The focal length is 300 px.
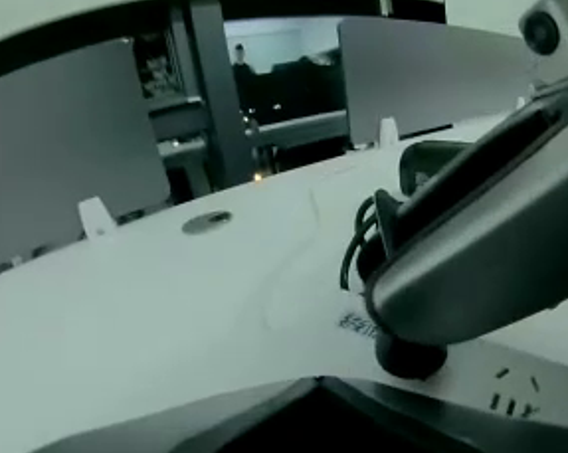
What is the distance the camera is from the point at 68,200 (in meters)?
0.38

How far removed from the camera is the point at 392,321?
6.6 cm

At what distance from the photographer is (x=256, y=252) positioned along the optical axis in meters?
0.29

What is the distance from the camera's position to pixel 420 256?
62 mm

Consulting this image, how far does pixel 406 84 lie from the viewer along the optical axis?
55.3 cm

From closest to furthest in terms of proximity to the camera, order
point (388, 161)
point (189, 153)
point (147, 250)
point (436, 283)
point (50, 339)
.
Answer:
point (436, 283) < point (50, 339) < point (147, 250) < point (388, 161) < point (189, 153)

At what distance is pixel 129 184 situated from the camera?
41.2cm

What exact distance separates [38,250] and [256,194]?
348 millimetres

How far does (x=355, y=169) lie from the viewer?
47.1 centimetres

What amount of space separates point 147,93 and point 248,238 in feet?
2.03

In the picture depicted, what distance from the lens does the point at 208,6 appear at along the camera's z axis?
2.064 feet

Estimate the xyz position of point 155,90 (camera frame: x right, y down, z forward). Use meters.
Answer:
(-0.336, -0.353, 0.719)

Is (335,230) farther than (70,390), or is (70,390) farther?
(335,230)

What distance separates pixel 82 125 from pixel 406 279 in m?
0.45

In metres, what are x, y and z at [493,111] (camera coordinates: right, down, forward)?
(0.591, -0.338, 0.706)

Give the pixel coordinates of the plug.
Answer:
(408, 357)

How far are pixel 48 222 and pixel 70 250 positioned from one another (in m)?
0.05

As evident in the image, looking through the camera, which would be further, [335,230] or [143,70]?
[143,70]
